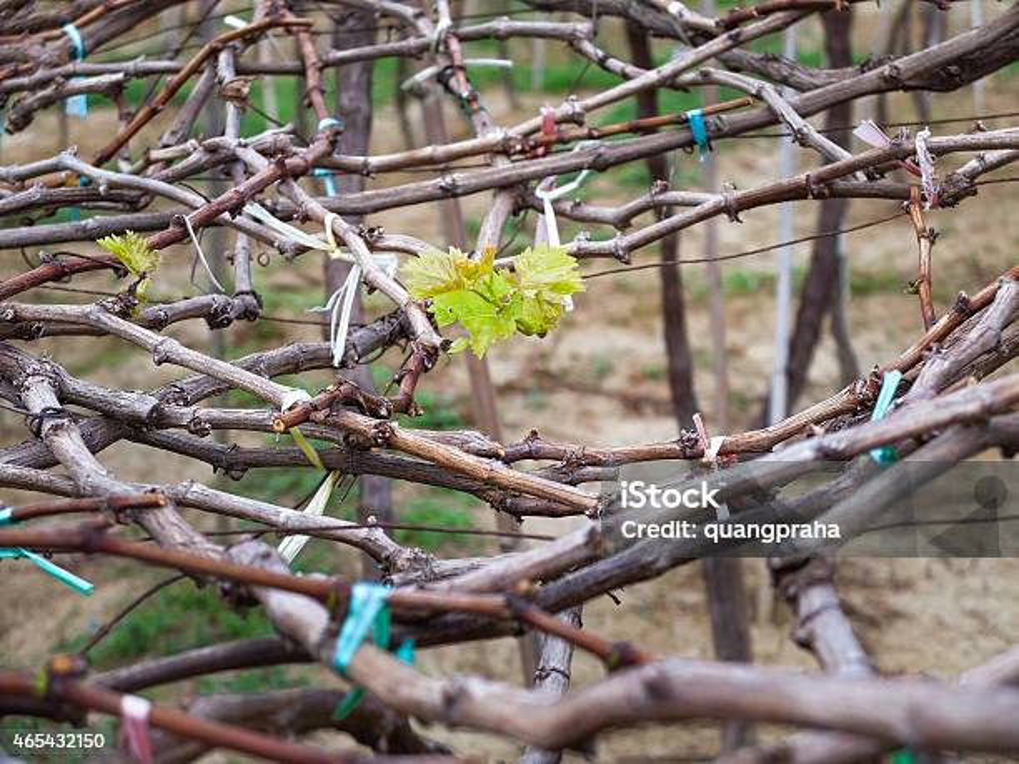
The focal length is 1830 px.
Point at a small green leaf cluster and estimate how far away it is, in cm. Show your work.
Location: (495, 292)
Edges: (410, 292), (583, 290)
Apparent span = √((583 − 410)² + (292 − 290)²) = 173 px
Real span ≈ 9.8 cm
Distance = focal length × real span / apparent span = 1830 × 9.8 / 173 = 103.7 cm
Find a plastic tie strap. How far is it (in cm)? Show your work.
Location: (315, 461)
Edges: (292, 563), (302, 390)
Apparent span = √((302 − 292)² + (563 − 390)²) = 173 px
Real span ≈ 9.5 cm
Distance = focal length × real span / apparent span = 1830 × 9.5 / 173 = 100.5 cm
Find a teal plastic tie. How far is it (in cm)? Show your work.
Location: (357, 631)
Edges: (345, 718), (377, 585)
Apparent span = √((377 − 345)² + (718 − 585)²) = 137 px
Real span ≈ 6.0 cm
Distance = focal length × real span / apparent span = 1830 × 6.0 / 137 = 80.1 cm
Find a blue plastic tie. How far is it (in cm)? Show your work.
Location: (77, 100)
Edges: (72, 24), (79, 115)
Apparent span = √((79 − 72)² + (115 − 24)²) = 91 px
Real span ≈ 7.6 cm
Distance = focal length × real span / apparent span = 1830 × 7.6 / 91 = 152.8 cm
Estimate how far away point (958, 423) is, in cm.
84.4
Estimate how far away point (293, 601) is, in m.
0.821
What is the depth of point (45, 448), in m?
1.021
